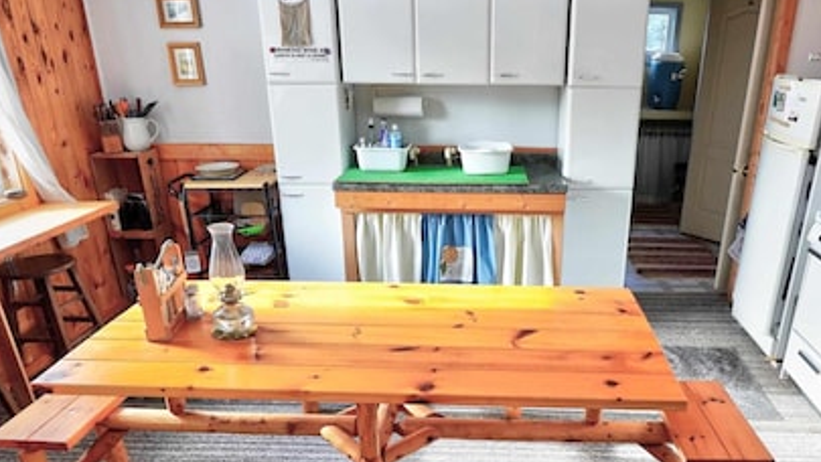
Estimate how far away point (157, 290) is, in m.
1.886
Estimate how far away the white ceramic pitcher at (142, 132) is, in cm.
376.2
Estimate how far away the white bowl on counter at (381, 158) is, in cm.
367.4
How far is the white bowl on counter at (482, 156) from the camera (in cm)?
361.5
